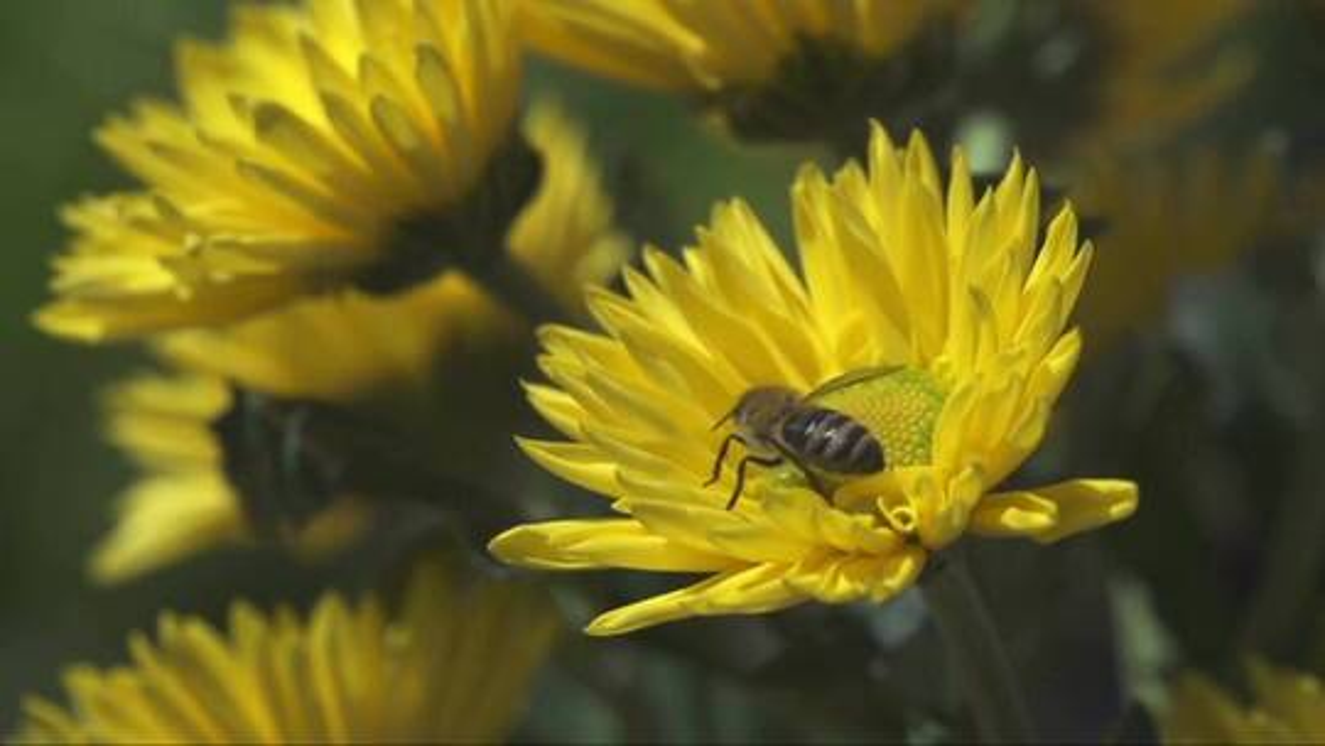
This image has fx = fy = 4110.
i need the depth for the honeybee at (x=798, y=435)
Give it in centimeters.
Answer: 32.2 cm
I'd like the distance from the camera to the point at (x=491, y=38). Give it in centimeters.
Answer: 35.7 cm
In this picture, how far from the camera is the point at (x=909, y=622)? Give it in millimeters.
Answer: 375 mm
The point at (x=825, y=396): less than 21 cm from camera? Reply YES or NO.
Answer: NO
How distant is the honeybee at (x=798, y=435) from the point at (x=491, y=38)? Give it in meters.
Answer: 0.055 m
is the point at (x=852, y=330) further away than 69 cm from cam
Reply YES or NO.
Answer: NO
